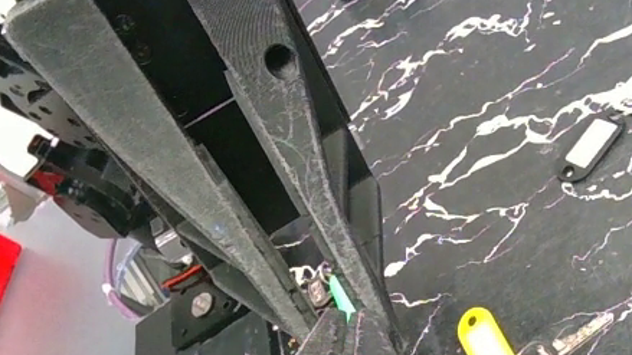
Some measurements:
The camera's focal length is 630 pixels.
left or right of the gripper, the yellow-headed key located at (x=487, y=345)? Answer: Right, that's it.
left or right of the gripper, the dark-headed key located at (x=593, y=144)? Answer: Right, that's it.
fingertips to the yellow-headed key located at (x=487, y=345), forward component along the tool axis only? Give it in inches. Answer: Roughly 3.2 in.
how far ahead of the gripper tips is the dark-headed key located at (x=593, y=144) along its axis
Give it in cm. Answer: The dark-headed key located at (x=593, y=144): 18.0 cm.
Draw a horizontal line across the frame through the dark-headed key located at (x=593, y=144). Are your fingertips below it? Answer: Yes.
